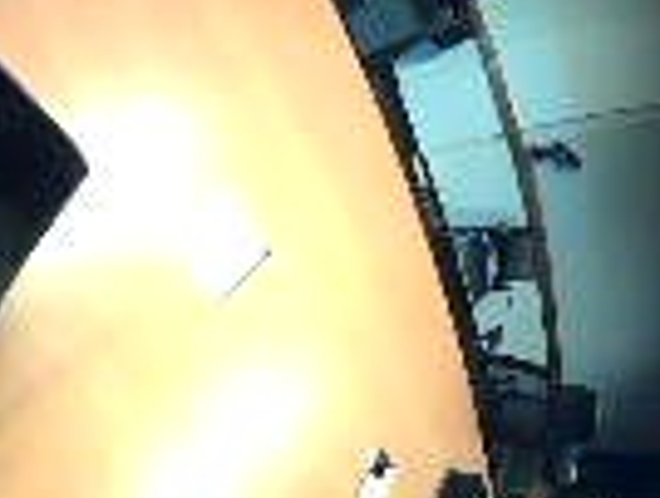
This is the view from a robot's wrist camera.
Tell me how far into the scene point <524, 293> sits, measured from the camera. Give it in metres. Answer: 2.919
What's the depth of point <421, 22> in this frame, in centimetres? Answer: 113.4
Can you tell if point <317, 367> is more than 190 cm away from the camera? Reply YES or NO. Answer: NO.
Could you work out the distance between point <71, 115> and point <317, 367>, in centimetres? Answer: 67.5
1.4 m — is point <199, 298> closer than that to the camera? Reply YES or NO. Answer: YES.
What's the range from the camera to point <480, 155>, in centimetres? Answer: 263.9
